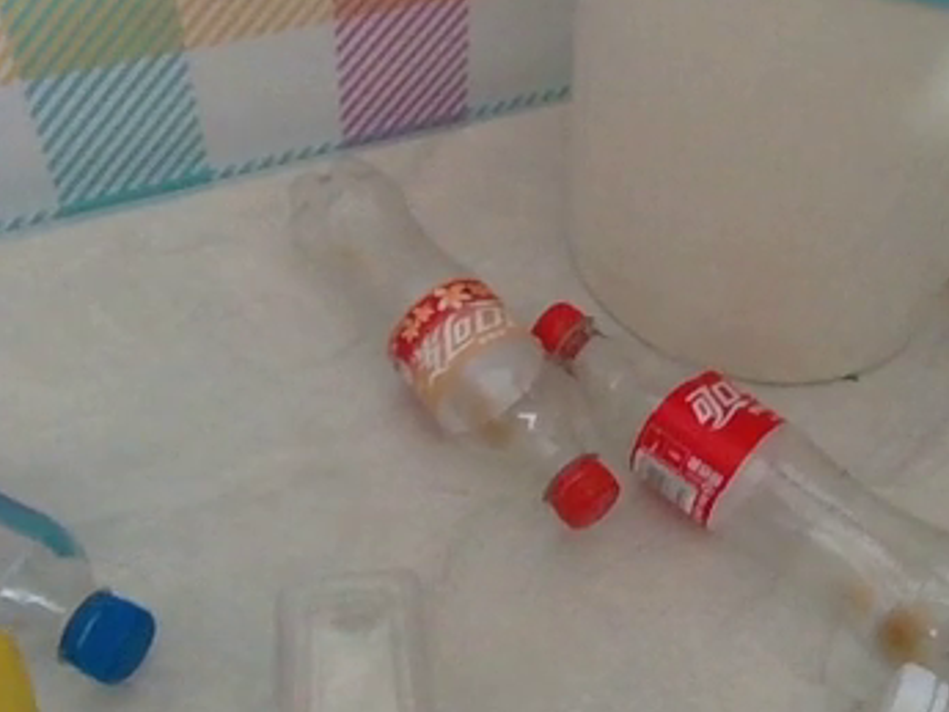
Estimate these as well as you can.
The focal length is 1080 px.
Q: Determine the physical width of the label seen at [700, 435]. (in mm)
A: 44 mm
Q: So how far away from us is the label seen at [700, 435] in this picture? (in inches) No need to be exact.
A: 19 in
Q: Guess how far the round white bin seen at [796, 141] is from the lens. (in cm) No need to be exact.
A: 45 cm
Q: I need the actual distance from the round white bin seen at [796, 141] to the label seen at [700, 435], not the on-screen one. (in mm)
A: 135 mm
